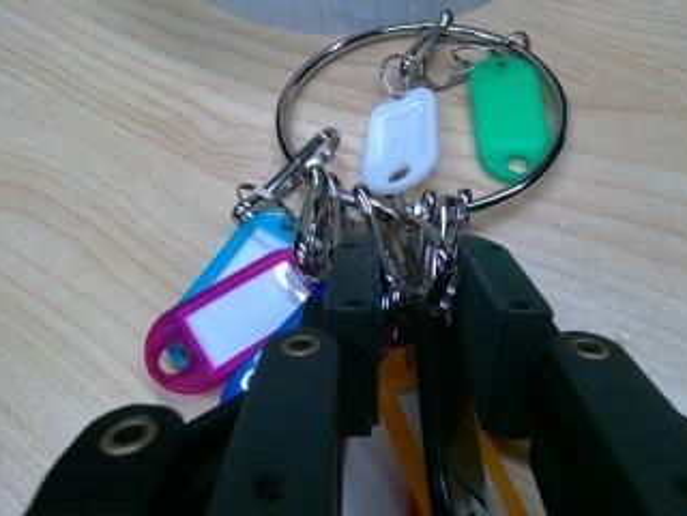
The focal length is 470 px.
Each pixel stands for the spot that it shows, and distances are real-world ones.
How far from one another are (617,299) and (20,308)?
0.157 metres

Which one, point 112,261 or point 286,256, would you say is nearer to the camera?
point 286,256

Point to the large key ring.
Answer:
(563, 112)

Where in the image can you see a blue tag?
(247, 252)

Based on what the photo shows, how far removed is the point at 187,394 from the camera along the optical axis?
0.378ft

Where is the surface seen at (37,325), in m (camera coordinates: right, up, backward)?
(-0.080, -0.018, -0.129)

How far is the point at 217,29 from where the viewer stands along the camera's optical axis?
7.06 inches

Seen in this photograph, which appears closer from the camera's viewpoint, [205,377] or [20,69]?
[205,377]

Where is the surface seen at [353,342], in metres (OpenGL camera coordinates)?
(0.002, -0.013, -0.074)

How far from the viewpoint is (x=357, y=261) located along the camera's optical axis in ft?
0.292

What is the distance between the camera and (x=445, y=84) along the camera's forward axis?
0.151m

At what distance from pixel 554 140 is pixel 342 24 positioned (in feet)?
0.283

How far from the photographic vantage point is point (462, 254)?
0.302ft

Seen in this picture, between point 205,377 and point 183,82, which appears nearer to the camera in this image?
point 205,377

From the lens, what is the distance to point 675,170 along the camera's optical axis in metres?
0.127

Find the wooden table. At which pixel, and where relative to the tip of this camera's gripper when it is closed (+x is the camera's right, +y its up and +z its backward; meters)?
(86, 130), offset (-0.103, 0.049, -0.050)

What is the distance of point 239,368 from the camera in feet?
0.337

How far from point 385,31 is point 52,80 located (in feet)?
0.398

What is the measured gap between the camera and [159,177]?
14.8 centimetres

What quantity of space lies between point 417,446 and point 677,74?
5.78 inches
